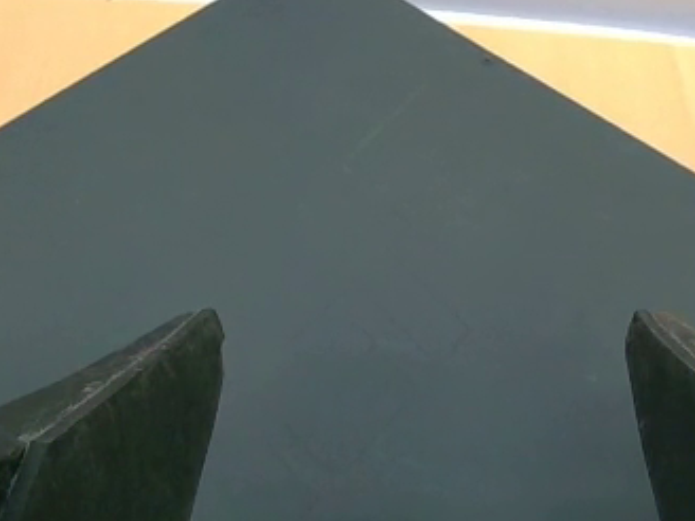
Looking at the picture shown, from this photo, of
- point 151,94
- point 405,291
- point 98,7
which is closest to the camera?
point 405,291

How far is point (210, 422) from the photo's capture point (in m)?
0.15

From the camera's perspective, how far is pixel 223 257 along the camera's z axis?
0.892 feet

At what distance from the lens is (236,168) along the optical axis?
0.964 feet

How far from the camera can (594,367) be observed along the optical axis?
24.8cm

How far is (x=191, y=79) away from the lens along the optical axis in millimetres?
318

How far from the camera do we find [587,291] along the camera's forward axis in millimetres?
266

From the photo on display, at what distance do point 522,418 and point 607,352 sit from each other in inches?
1.43

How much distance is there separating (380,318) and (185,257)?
0.214 ft

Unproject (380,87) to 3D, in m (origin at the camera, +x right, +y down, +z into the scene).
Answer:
(0.013, -0.067, 0.321)

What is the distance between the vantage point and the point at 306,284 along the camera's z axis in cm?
26.7

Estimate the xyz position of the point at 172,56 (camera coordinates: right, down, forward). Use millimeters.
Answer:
(-66, -78, 324)

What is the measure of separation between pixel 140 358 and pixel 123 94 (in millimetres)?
208

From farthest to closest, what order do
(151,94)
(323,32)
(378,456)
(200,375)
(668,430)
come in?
(323,32)
(151,94)
(378,456)
(200,375)
(668,430)

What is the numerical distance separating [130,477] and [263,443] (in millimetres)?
123

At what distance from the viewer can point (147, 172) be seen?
291 mm

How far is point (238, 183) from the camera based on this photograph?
11.42 inches

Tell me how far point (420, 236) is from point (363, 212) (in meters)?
0.02

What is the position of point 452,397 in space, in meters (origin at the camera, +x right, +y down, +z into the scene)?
(0.031, 0.040, 0.243)

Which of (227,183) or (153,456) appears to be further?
(227,183)

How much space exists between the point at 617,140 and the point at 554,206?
0.146ft

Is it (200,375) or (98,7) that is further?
(98,7)

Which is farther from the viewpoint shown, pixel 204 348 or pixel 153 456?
pixel 204 348
